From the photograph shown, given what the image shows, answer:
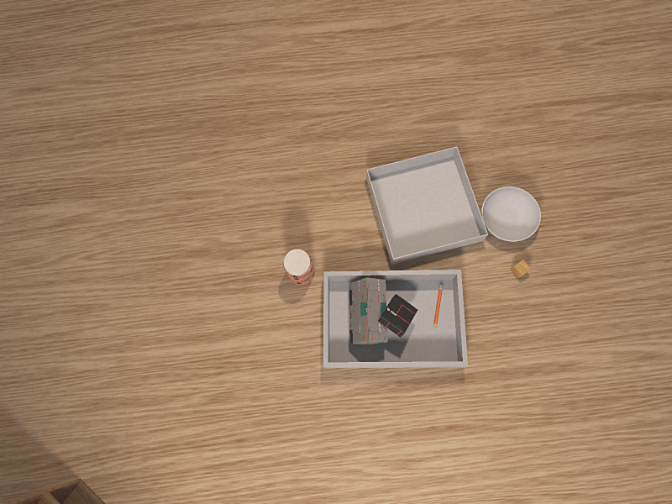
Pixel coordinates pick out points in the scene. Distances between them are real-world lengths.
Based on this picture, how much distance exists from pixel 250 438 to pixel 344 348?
1.154ft

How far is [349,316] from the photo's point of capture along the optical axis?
4.719 feet

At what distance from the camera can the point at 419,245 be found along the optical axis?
1.483 m

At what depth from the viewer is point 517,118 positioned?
157.9 cm

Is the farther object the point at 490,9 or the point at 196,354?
the point at 490,9

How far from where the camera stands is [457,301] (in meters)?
1.383

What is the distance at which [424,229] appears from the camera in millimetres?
1495

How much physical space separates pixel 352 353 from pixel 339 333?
65mm

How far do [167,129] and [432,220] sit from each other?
89.3 centimetres

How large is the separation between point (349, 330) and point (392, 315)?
0.137 meters

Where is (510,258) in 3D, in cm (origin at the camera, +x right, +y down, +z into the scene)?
(50.8, 1.8, 146.4)

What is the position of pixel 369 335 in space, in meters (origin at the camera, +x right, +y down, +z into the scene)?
(0.087, 0.219, 1.315)

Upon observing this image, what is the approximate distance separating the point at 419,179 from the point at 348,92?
37.6 centimetres

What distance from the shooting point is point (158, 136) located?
1.620m

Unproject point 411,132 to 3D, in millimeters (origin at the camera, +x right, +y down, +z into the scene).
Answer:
(237, -377, 1583)

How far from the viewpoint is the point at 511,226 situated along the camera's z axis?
1484 millimetres

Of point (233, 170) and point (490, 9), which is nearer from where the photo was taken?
point (233, 170)

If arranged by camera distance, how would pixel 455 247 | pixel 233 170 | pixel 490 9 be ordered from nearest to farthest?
1. pixel 455 247
2. pixel 233 170
3. pixel 490 9

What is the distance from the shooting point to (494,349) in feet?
4.591

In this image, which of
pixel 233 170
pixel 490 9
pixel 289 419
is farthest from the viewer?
pixel 490 9

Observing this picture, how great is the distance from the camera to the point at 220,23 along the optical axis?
172.2 centimetres

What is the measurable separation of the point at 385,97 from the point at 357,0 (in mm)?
389
